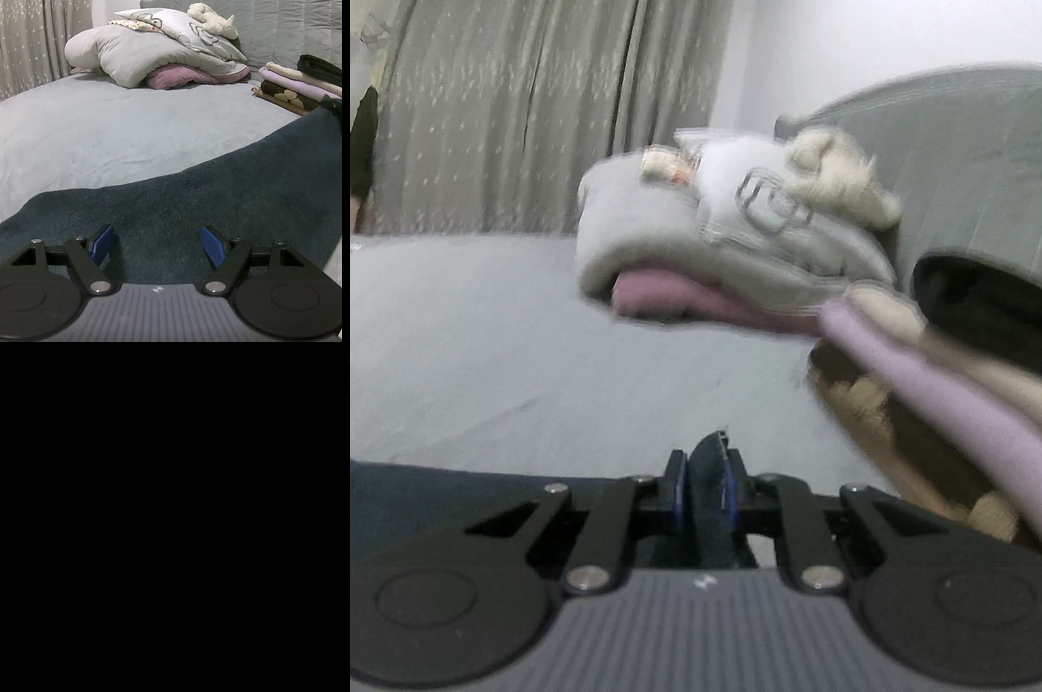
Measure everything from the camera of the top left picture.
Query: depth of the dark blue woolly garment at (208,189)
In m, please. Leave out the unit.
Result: 0.20
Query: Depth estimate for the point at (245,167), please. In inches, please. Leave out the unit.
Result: 9
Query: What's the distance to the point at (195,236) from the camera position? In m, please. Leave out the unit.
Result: 0.17
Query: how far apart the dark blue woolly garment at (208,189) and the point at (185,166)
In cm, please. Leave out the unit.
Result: 8
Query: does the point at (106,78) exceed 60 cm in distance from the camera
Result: yes
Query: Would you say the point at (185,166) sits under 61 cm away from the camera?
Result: yes
